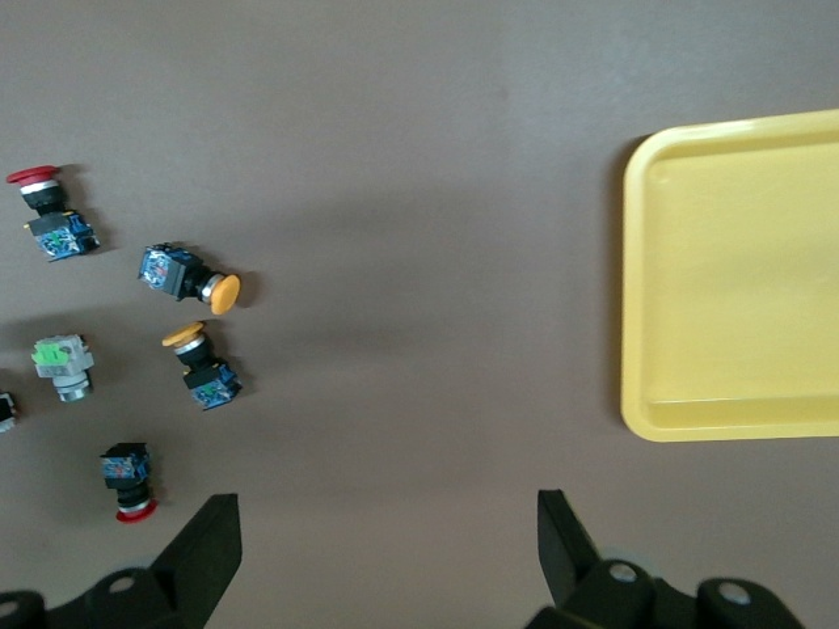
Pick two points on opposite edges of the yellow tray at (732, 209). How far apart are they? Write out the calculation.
Real span ≈ 26.0 cm
Edges: (730, 122), (730, 438)
Span in the image = 438 − 122 = 316 px
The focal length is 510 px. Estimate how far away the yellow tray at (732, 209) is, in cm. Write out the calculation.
Distance from the camera = focal length × real span ÷ span in the image = 510 × 26.0 ÷ 316 = 42.0 cm
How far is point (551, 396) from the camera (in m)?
0.472
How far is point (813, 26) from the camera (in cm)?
36.4
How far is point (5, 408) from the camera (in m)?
0.522
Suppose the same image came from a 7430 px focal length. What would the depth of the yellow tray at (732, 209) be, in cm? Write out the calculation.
Distance from the camera = focal length × real span ÷ span in the image = 7430 × 26.0 ÷ 316 = 611.3 cm
